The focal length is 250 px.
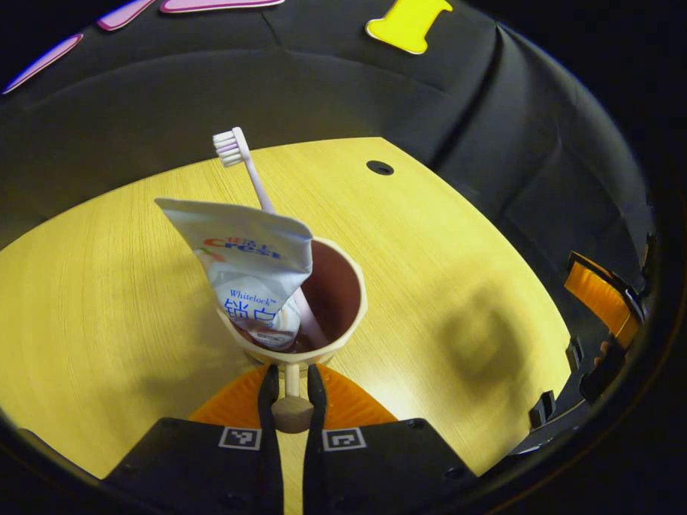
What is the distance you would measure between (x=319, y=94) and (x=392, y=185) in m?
0.21

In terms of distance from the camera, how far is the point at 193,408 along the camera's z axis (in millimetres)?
132

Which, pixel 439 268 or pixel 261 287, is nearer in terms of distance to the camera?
pixel 261 287

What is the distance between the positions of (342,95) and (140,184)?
1.259ft

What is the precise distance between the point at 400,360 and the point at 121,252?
335mm

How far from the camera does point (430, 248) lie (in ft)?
1.03

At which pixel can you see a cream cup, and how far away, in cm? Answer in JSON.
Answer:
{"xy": [351, 324], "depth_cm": 12.2}

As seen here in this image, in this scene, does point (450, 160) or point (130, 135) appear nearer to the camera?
point (130, 135)

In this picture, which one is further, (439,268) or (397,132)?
(397,132)

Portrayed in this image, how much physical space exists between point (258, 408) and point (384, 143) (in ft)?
1.89

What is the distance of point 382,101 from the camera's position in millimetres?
388

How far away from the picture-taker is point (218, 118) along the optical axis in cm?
26.3

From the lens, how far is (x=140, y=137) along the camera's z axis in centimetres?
20.3

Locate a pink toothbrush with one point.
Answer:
[242,154]

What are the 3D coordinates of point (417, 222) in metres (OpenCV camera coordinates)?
(0.111, -0.057, 0.339)

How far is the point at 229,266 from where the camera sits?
86mm

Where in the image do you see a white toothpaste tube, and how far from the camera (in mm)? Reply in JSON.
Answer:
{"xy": [251, 263], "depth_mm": 85}

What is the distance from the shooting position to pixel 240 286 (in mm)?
92

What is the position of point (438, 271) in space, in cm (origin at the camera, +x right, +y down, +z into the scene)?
(12.1, 1.9, 29.0)

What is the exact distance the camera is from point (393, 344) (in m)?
0.21
